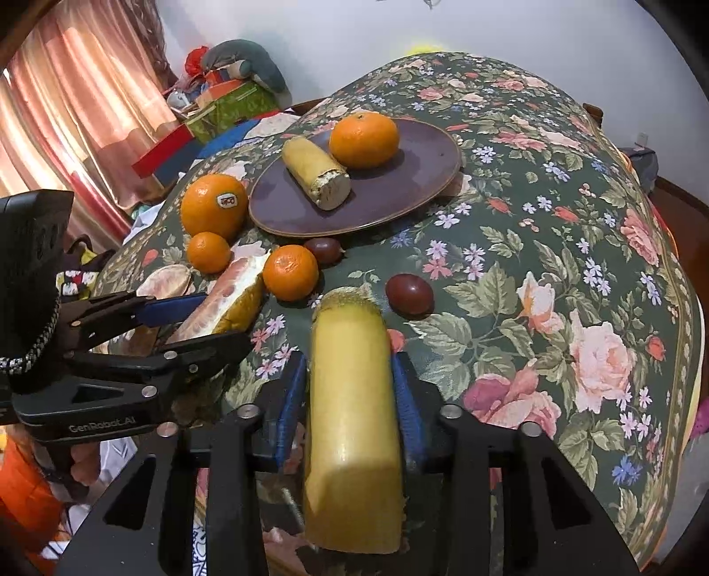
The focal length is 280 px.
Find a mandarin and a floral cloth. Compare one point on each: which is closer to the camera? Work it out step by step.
Mandarin: pixel (291, 273), depth ~ 15.4 cm
Floral cloth: pixel (565, 321), depth ~ 12.0 cm
Comparison: 12.0 < 15.4
Closer to the camera: floral cloth
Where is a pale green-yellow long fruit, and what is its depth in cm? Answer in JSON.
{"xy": [353, 458], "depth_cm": 8.3}
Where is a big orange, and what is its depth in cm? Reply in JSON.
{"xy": [215, 203], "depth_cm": 19.9}
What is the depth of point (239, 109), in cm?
124.4
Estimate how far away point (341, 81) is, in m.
1.250
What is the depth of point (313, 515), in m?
0.069
